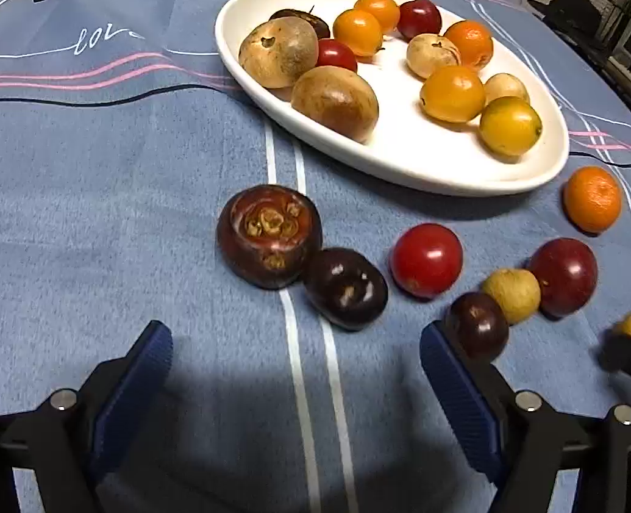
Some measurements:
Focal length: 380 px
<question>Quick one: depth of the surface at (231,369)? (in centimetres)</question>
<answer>12.7</answer>
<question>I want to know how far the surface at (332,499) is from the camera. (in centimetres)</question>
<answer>10.9</answer>
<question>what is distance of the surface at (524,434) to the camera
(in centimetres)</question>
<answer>6.8</answer>
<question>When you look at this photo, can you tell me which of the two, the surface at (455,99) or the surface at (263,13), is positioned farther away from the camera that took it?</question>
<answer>surface at (263,13)</answer>
